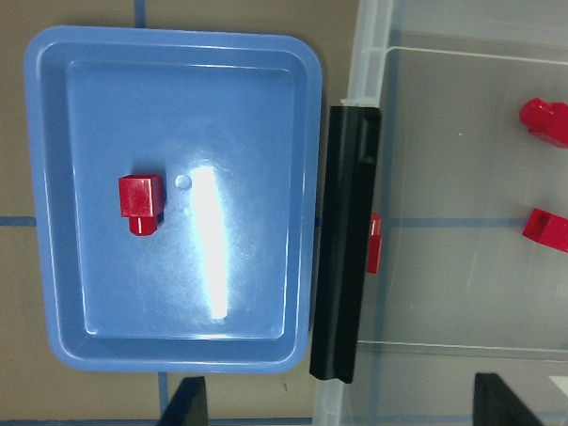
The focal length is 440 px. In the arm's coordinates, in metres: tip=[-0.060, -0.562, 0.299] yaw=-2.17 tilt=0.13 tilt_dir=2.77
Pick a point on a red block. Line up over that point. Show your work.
Red block: at (555, 122)
Where the gripper would land: (317, 274)
Error right in the picture ≈ 0.230 m
Error up in the picture ≈ 0.094 m
Picture right, in the arm's axes = (cos(yaw), sin(yaw)) = (cos(-2.17), sin(-2.17)) = (-0.564, -0.826)
Picture up, in the arm's axes = (-sin(yaw), cos(yaw)) = (0.826, -0.564)
Move = error right × picture right + error up × picture up = 0.230 × (-0.564, -0.826) + 0.094 × (0.826, -0.564) = (-0.052, -0.243) m
Goal = tip + move = (-0.060, -0.562) + (-0.052, -0.243) = (-0.112, -0.805) m
Length of the move = √((-0.052)² + (-0.243)²) = 0.249 m
Lined up already (within 0.02 m)? 0.249 ≥ 0.02, so no
